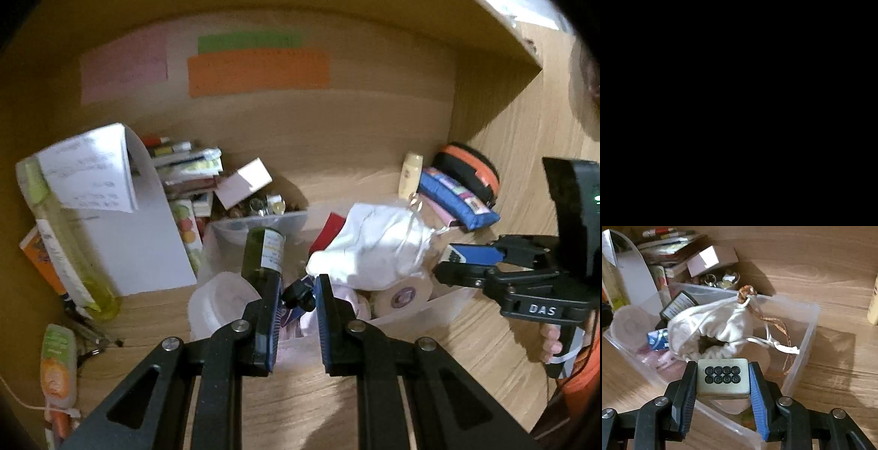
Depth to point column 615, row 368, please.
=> 254mm.
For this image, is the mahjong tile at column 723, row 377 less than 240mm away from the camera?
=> Yes.
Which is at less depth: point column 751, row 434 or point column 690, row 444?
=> Point column 751, row 434.
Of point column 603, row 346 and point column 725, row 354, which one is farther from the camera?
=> Point column 603, row 346.
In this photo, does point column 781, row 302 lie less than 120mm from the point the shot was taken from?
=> No.
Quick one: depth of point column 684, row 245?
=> 272mm.
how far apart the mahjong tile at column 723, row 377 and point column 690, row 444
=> 116mm.
